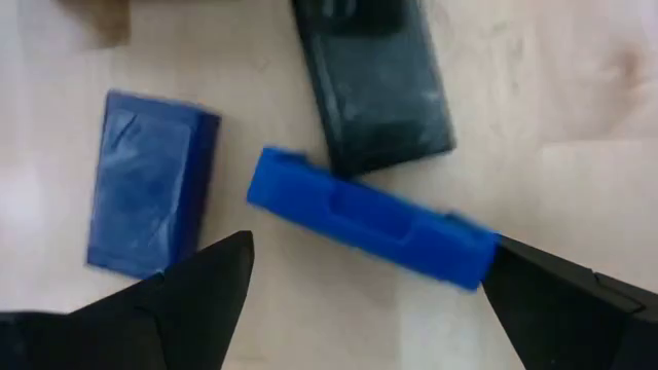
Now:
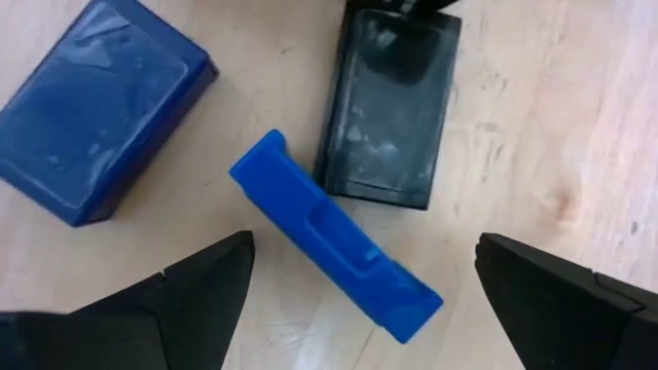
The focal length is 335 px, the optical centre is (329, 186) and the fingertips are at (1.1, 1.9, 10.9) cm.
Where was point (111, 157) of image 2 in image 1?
[169, 224]
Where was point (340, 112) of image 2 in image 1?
[327, 98]
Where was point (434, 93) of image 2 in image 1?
[413, 32]
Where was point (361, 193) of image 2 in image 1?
[382, 162]
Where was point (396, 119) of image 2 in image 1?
[385, 76]
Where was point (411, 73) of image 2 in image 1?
[386, 21]
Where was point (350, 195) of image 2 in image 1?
[373, 168]
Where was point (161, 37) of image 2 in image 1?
[162, 113]
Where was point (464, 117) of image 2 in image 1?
[461, 33]
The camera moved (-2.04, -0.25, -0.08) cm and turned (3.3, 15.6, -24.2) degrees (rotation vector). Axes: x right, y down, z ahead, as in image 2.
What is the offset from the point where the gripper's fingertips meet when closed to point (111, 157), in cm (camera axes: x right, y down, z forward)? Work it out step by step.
Match in image 1: (169, 224)
Lens distortion: small
Without the rotation = (169, 224) rotated by (-3.3, -15.6, 24.2) degrees = (32, 148)
Disparity in x = 32 - 111 = -79 px
Pixels from centre = 32 - 329 = -297 px
Depth = (focal length * move right - pixels from centre * move ahead) / disparity = (335 * (-2.04) - (-297) * (-0.08)) / (-79) = (-683.4 - 23.76) / (-79) = -707.16 / (-79) = 9.0 cm
Right of the camera = (x - centre x) * depth / focal length = (111 - 329) * 9.0 / 335 = -5.9 cm
Down from the camera = (y - centre y) * depth / focal length = (157 - 186) * 9.0 / 335 = -0.8 cm
Offset = (right, down, depth) - fingertips = (-5.9, -0.8, 9.0) - (1.1, 1.9, 10.9) = (-7.0, -2.7, -1.9) cm
Between the fingers? no
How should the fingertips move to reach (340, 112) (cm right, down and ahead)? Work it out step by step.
Match in image 1: (327, 98)
Lens distortion: small
Without the rotation = (327, 98) rotated by (-3.3, -15.6, 24.2) degrees = (270, 104)
Disparity in x = 270 - 340 = -70 px
Pixels from centre = 270 - 329 = -59 px
Depth = (focal length * move right - pixels from centre * move ahead) / disparity = (335 * (-2.04) - (-59) * (-0.08)) / (-70) = (-683.4 - 4.72) / (-70) = -688.12 / (-70) = 9.8 cm
Right of the camera = (x - centre x) * depth / focal length = (340 - 329) * 9.8 / 335 = 0.3 cm
Down from the camera = (y - centre y) * depth / focal length = (112 - 186) * 9.8 / 335 = -2.2 cm
Offset = (right, down, depth) - fingertips = (0.3, -2.2, 9.8) - (1.1, 1.9, 10.9) = (-0.8, -4.1, -1.1) cm
Between the fingers? no
